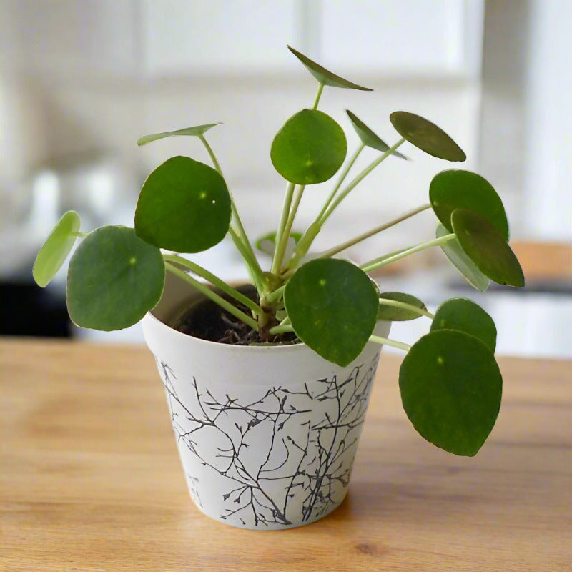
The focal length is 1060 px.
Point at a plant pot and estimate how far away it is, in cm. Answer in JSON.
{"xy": [259, 421], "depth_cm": 56.9}
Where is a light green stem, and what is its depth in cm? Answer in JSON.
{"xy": [240, 227], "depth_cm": 59.7}
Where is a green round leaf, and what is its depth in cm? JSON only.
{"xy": [452, 390], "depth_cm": 51.5}
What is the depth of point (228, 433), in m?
0.577
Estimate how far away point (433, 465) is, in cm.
67.7
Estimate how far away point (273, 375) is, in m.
0.555
